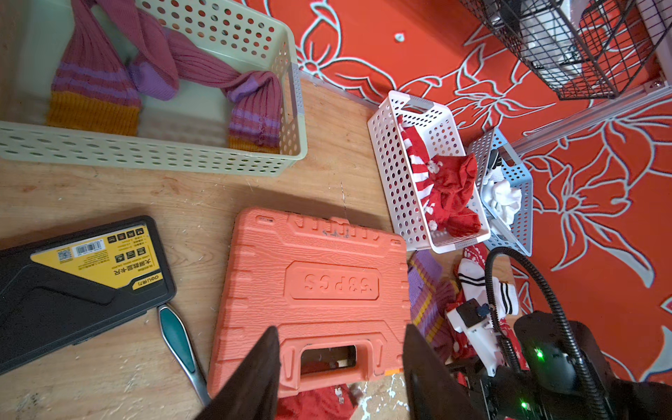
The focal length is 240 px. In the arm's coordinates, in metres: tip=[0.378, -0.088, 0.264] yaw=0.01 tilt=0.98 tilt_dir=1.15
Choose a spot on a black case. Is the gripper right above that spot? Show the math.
Black case: pixel (72, 287)
Going straight down, the gripper lands at: (244, 318)
Gap right in the image ≈ -0.142 m
Gap up in the image ≈ 0.026 m
Image right, in the arm's axes = (cos(yaw), sin(yaw)) = (cos(0.01), sin(0.01)) = (1.000, 0.010)
Image up, in the arm's axes = (-sin(yaw), cos(yaw)) = (-0.010, 1.000)
Move = gap right · image right + gap up · image up = -0.142 · (1.000, 0.010) + 0.026 · (-0.010, 1.000) = (-0.142, 0.025) m
New position = tip + move = (0.378, -0.088) + (-0.142, 0.025) = (0.236, -0.063) m
Length of the move = √((-0.142)² + 0.025²) = 0.144 m
Lined up (within 0.02 m)? 0.144 ≥ 0.02, so no
